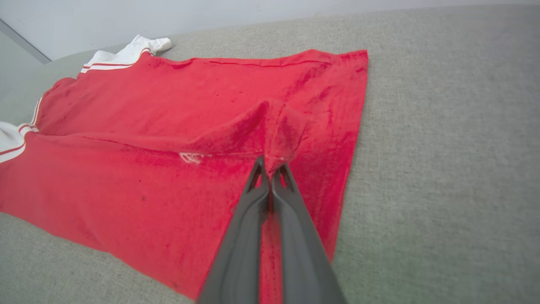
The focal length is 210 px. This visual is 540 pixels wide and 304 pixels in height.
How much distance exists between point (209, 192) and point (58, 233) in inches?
6.04

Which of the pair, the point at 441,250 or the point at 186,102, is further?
the point at 186,102

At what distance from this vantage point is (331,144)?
0.147m

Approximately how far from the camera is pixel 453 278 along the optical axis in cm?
10.1

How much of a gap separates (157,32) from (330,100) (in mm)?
592

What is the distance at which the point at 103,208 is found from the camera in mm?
164

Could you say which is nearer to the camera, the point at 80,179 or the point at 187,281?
the point at 187,281

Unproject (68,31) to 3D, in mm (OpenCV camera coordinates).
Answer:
(-651, -387, 630)

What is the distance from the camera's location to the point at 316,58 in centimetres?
19.3

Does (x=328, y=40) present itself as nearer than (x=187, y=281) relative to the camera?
No

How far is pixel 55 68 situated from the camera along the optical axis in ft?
1.381

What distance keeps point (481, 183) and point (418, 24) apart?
0.593 feet

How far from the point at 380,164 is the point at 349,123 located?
0.036m

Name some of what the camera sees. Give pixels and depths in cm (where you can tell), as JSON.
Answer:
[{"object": "pinched red cloth", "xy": [278, 127]}, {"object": "pale wall", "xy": [211, 13], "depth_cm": 47.4}]

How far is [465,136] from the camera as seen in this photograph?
13.5 centimetres

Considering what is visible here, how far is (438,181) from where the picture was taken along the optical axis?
12.5 centimetres

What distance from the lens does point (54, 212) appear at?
17.9 cm

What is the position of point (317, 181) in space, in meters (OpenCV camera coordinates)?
(0.032, 0.021, 0.139)
